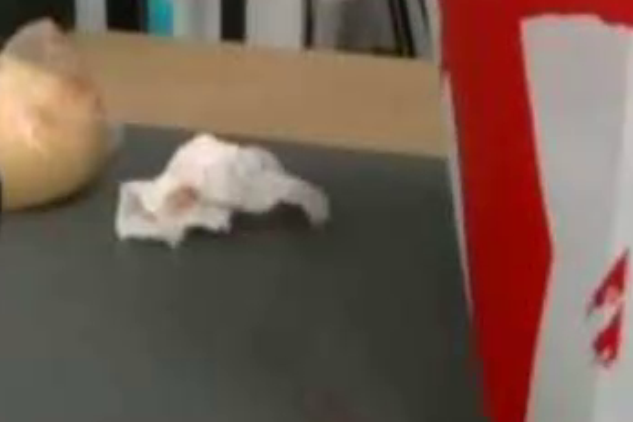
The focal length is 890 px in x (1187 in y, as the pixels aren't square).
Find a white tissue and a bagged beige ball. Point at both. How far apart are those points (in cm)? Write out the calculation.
White tissue: pixel (216, 176), depth ≈ 49.7 cm
Bagged beige ball: pixel (33, 121), depth ≈ 49.0 cm
Difference in the image plane ≈ 10.3 cm
Depth difference = 49.7 − 49.0 = 0.7 cm
Straight-line distance = √(difference in the image plane² + depth difference²) = √(10.3² + 0.7²) = 10.3 cm
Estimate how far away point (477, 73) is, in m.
0.252
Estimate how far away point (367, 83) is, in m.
0.776
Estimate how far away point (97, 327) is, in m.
0.398
